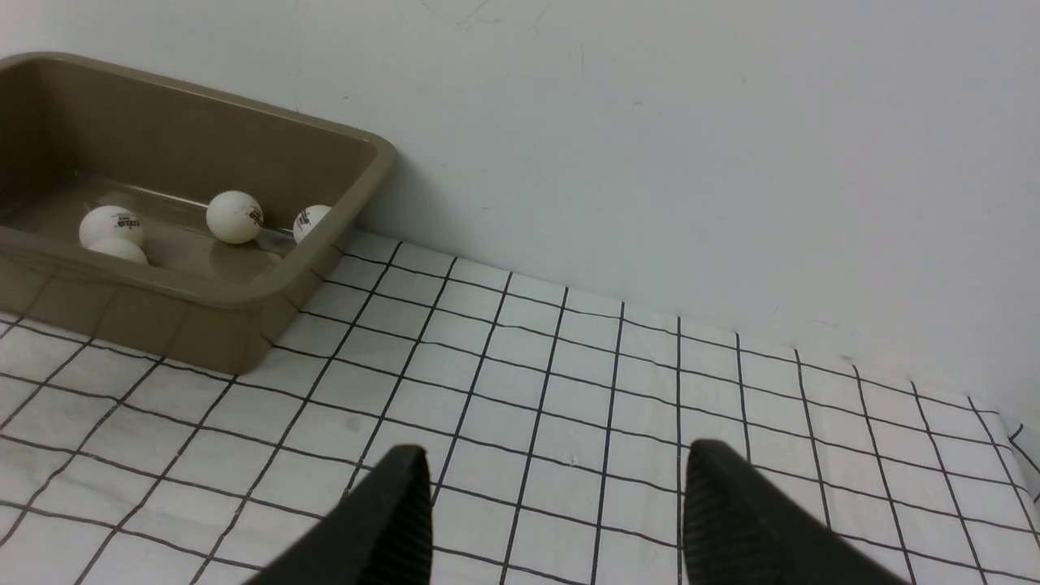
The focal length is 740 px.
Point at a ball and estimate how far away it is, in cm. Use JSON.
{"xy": [232, 212], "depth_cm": 54.1}
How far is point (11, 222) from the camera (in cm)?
53.2
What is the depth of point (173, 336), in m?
0.445
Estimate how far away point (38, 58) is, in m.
0.539
